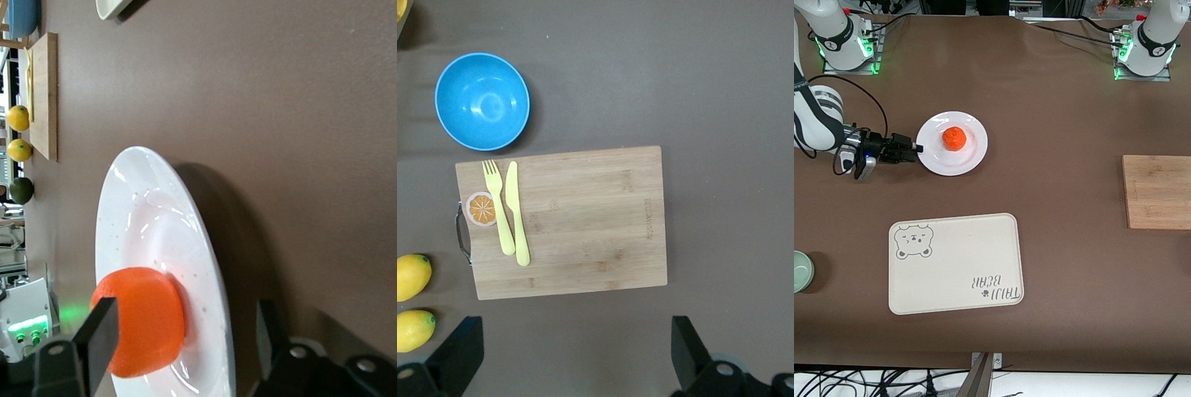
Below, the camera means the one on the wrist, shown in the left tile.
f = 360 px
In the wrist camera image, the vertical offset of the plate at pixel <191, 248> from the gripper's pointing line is 1.0 cm up.
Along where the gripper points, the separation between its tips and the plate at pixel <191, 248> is 7.4 cm.
